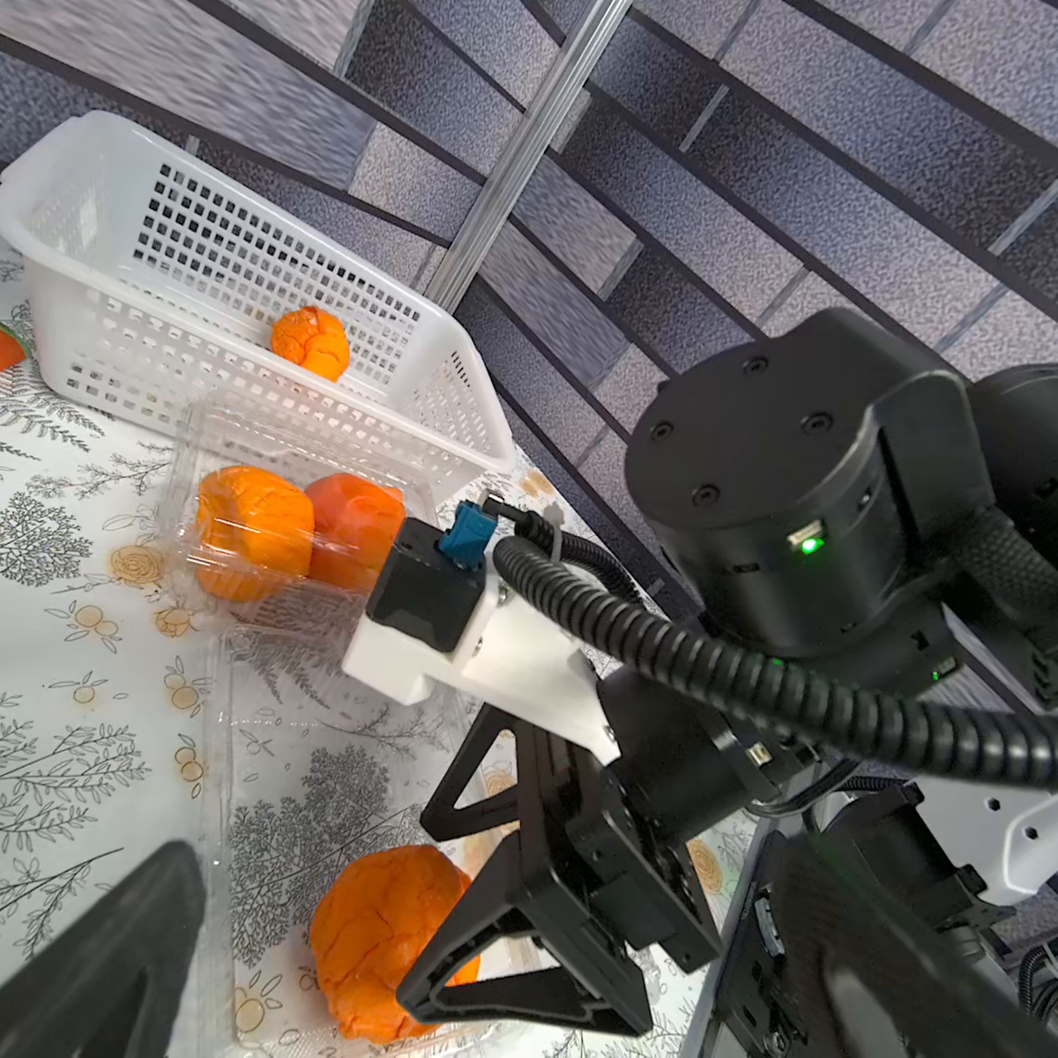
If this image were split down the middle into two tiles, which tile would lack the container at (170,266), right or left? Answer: right
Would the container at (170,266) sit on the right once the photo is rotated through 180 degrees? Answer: yes
